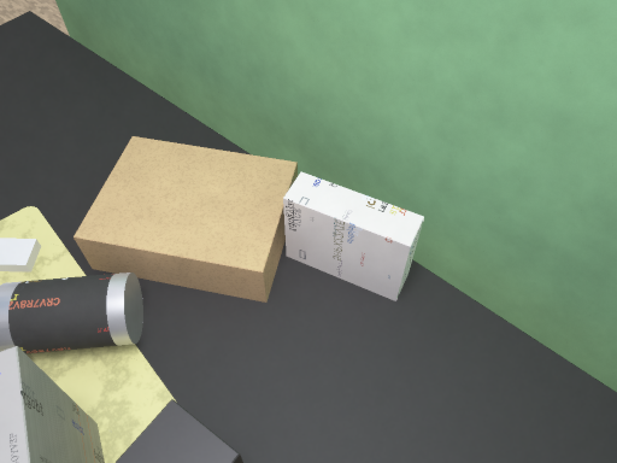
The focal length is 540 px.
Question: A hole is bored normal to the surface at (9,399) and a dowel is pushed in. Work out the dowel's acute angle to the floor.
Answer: 90 degrees

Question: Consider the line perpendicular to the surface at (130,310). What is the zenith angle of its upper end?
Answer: 90 degrees

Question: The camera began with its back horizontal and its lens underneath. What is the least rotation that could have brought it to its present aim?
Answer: 36 degrees

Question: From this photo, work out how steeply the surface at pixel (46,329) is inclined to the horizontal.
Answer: 52 degrees

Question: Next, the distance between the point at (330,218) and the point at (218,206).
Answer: 125 mm

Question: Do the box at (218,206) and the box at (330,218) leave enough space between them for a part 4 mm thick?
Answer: yes

